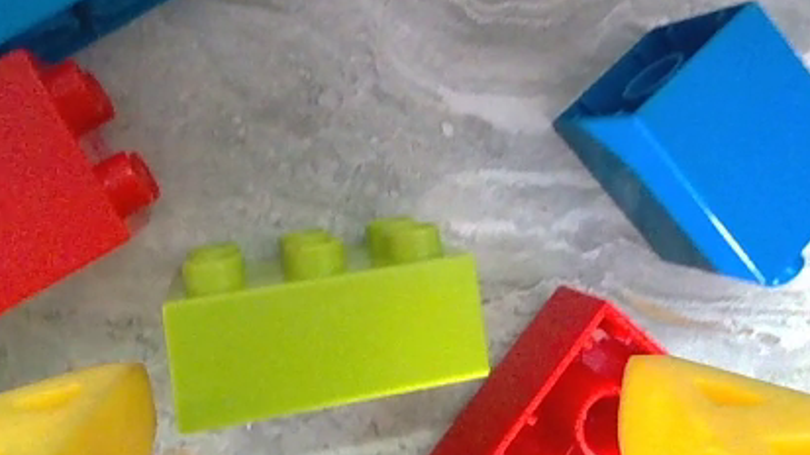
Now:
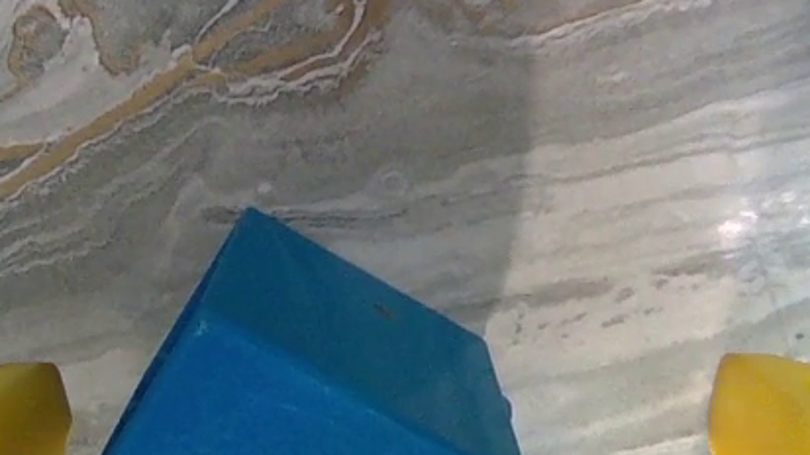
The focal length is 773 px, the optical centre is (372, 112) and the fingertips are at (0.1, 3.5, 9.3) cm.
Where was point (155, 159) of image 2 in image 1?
out of view
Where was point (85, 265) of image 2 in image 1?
[544, 32]
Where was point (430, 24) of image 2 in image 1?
out of view
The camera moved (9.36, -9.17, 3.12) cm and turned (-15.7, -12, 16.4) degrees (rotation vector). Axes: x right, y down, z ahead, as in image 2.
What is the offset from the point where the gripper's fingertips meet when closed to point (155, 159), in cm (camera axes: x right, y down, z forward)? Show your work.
In image 1: out of view, so can't triangulate
Depth by eye ~ 10.3 cm
Right of the camera = (x - centre x) * depth / focal length = (155 - 372) * 10.3 / 773 = -2.9 cm
Down from the camera = (y - centre y) * depth / focal length = (159 - 112) * 10.3 / 773 = 0.6 cm
Offset = (right, down, depth) - fingertips = (-2.9, 0.6, 10.3) - (0.1, 3.5, 9.3) = (-3.0, -2.9, 1.0) cm
Between the fingers? no
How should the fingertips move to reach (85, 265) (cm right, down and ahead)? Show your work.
In image 1: (544, 32)
Lens distortion: small
With the camera's turn undone = (544, 32) rotated by (15.7, 12, -16.4) degrees = (677, -287)
Disparity in x = 677 - 85 = 592 px
Pixels from centre = 677 - 372 = 305 px
Depth = (focal length * move right - pixels from centre * move ahead) / disparity = (773 * 9.36 - 305 * 3.12) / 592 = (7235.28 - 951.6) / 592 = 6283.68 / 592 = 10.6 cm
Right of the camera = (x - centre x) * depth / focal length = (85 - 372) * 10.6 / 773 = -3.9 cm
Down from the camera = (y - centre y) * depth / focal length = (265 - 112) * 10.6 / 773 = 2.1 cm
Offset = (right, down, depth) - fingertips = (-3.9, 2.1, 10.6) - (0.1, 3.5, 9.3) = (-4.0, -1.4, 1.3) cm
Between the fingers? no
